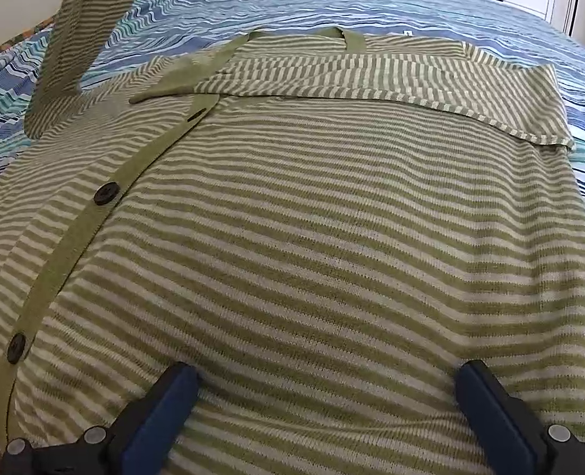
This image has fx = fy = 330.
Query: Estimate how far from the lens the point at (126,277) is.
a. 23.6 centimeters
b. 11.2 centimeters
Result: b.
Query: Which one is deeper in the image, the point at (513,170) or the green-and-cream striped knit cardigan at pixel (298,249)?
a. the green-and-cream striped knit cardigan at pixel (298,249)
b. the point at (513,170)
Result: b.
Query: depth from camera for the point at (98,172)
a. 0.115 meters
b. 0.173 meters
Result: b.
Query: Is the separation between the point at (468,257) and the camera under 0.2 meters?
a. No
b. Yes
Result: b.
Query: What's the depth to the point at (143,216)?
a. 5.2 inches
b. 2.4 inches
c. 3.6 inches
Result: a.
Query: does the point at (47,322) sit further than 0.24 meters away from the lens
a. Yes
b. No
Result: b.
